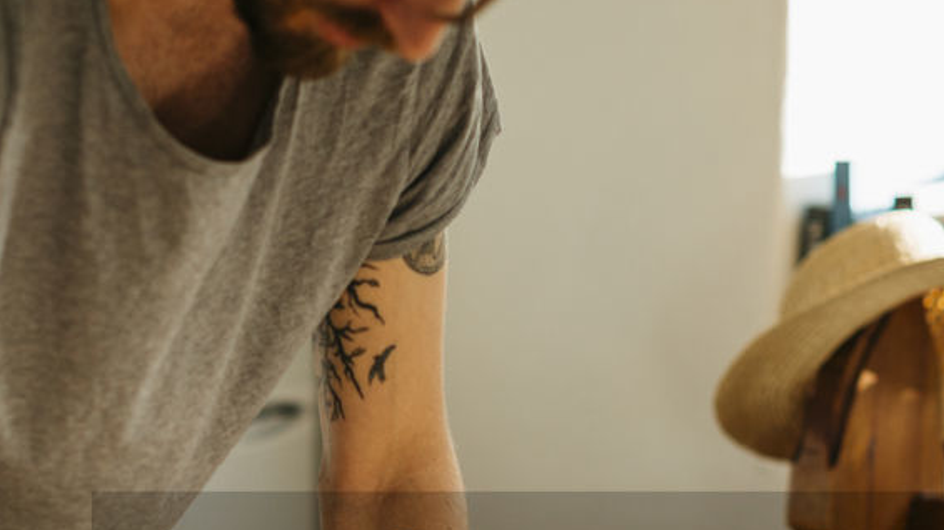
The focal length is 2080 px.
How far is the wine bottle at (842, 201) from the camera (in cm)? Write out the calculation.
Endpoints: (845, 160), (839, 231)
Physical size ≈ 8.1 cm
Size in pixels = √((845 - 839)² + (231 - 160)²) = 71 px
Depth = focal length × physical size / size in pixels = 2080 × 8.1 / 71 = 237.3 cm
